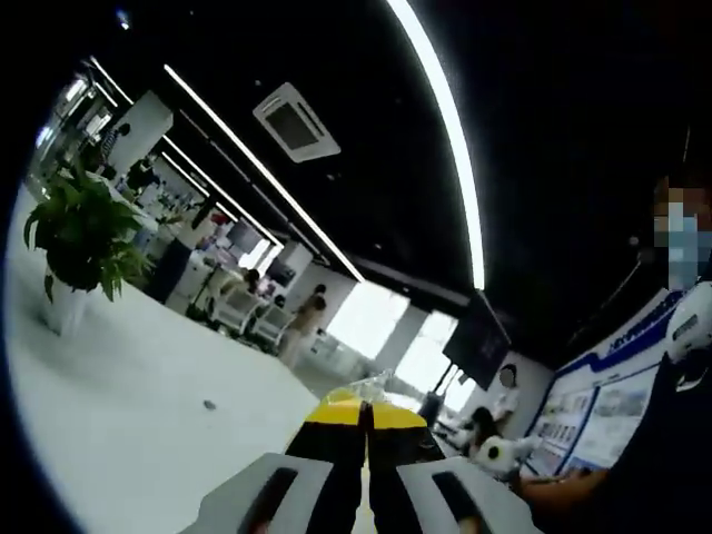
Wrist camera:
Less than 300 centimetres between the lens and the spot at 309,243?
No
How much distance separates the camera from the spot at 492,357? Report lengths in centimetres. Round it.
Approximately 115 centimetres
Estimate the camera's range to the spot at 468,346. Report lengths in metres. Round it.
Approximately 1.02 metres
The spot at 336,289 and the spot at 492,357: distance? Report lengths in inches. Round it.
Approximately 215 inches
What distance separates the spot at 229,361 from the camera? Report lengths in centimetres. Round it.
Approximately 81 centimetres
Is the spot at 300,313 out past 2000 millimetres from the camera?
Yes
